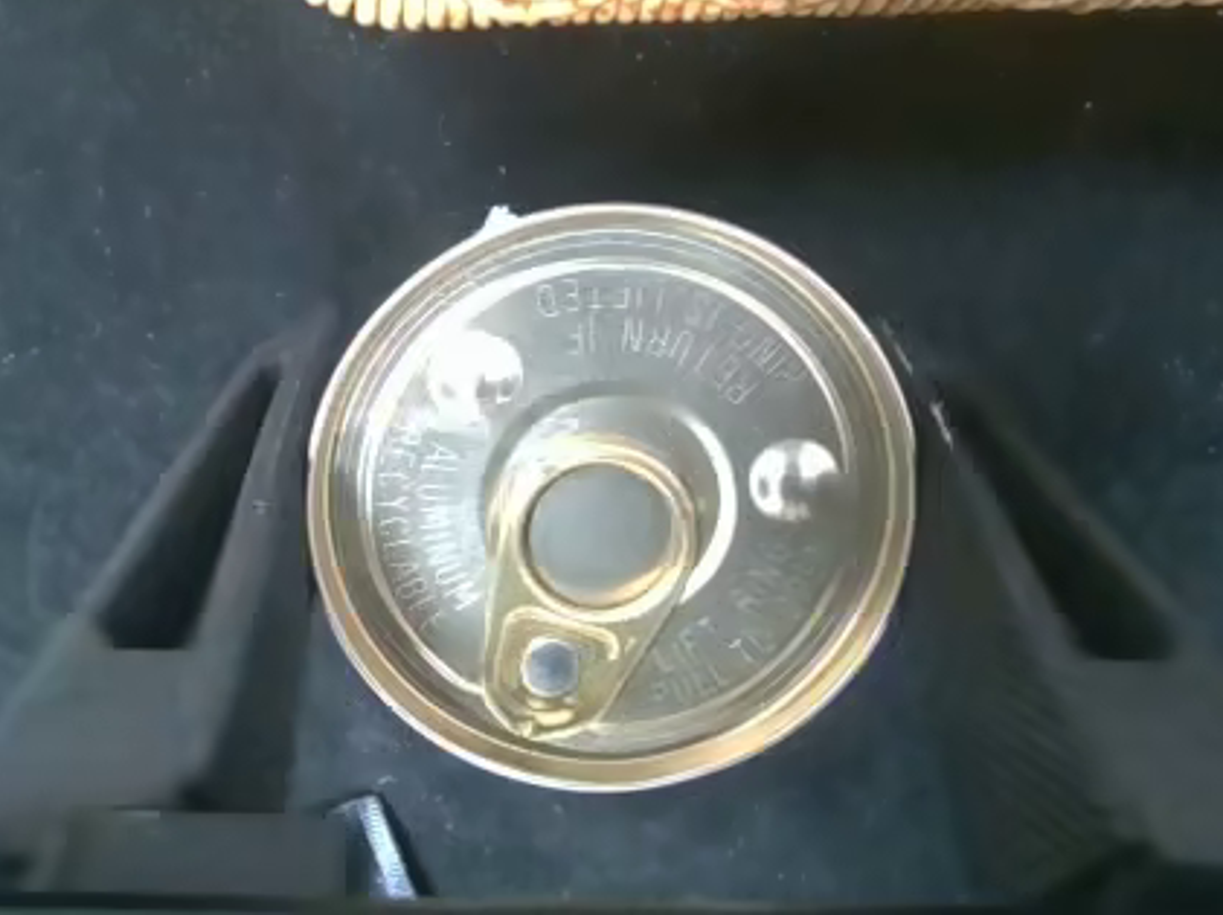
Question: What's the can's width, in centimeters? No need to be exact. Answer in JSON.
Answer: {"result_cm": 7}

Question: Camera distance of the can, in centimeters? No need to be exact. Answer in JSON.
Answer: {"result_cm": 11}

